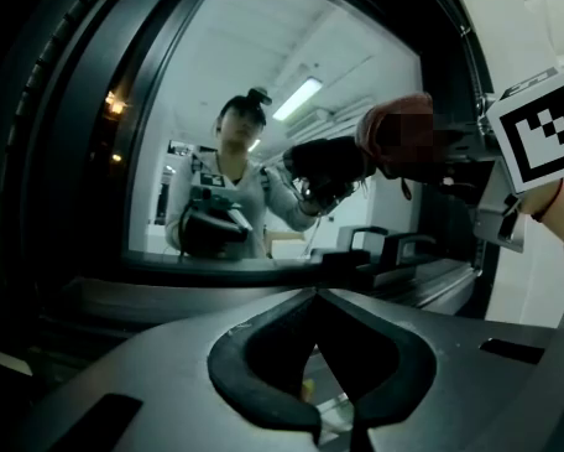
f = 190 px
In the real scene, the surface at (464,213) and the surface at (269,77) are separated by 2.56 metres, point to point.
Out of the surface at (312,37) and the surface at (269,77), closest to the camera is the surface at (312,37).
The distance from the camera to the surface at (356,234) comes out to 0.29 metres.
The real-world distance between the surface at (304,98) and the surface at (356,234) is approximately 2.33 metres.
The surface at (464,213) has a depth from the camera of 0.34 metres.
The distance between the lens and the surface at (330,135) is 2.80 metres.
The estimated depth of the surface at (340,45) from the camera is 1.28 metres.
